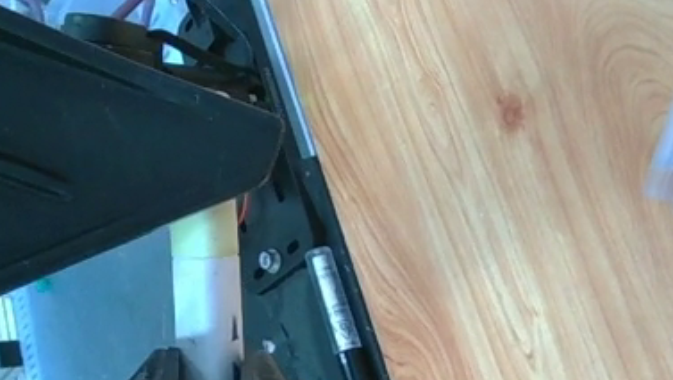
The point at 61,316 has a depth from the camera of 27.2 inches.
The nearer to the camera, of the point at 297,175 and the point at 493,29, is the point at 493,29.
The z-distance from the camera to the point at 182,113 is 5.2 inches.
